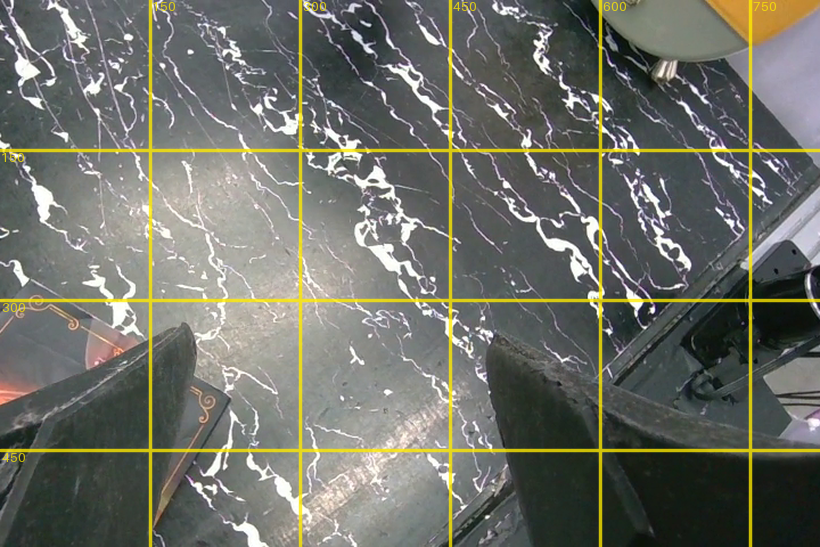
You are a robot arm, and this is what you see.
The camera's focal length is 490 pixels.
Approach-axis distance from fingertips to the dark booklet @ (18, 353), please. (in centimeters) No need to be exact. About 7 cm.
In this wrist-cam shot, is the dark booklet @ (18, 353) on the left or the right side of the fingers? Left.
